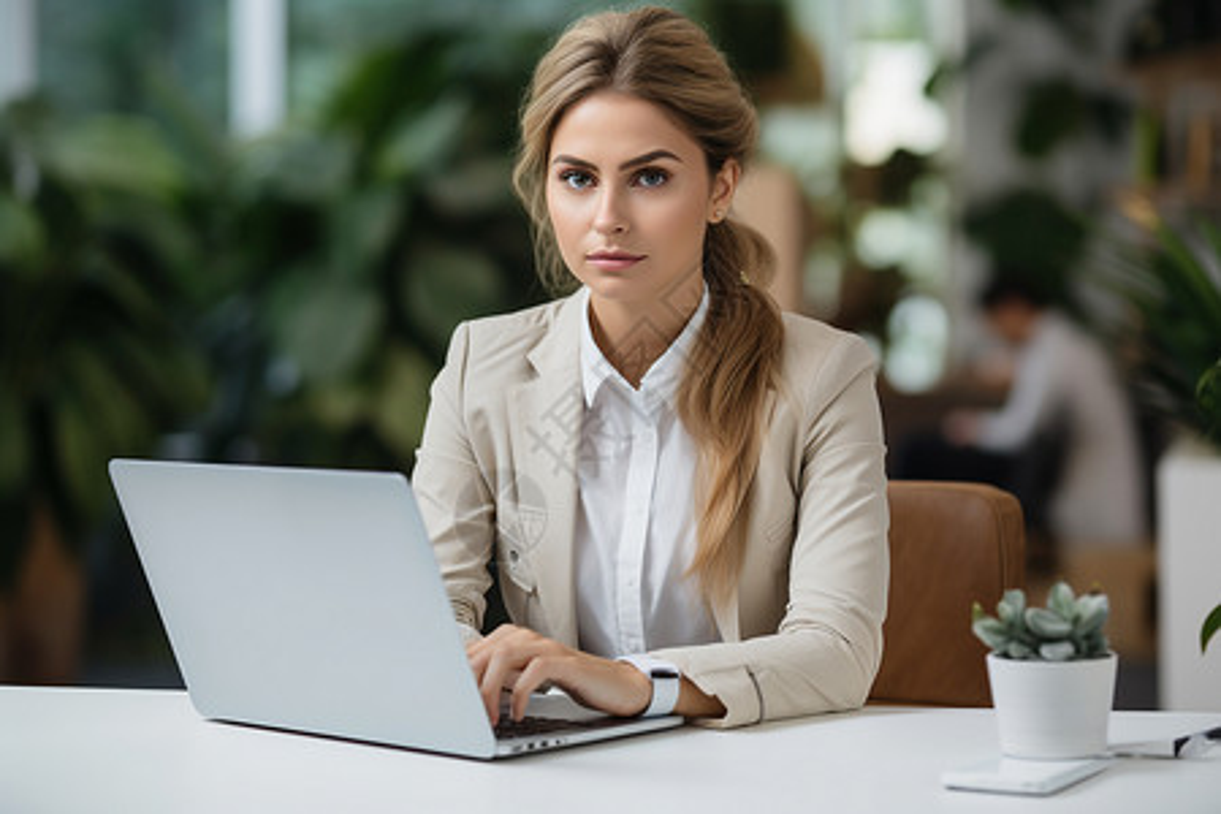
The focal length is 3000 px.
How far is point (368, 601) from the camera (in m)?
2.019
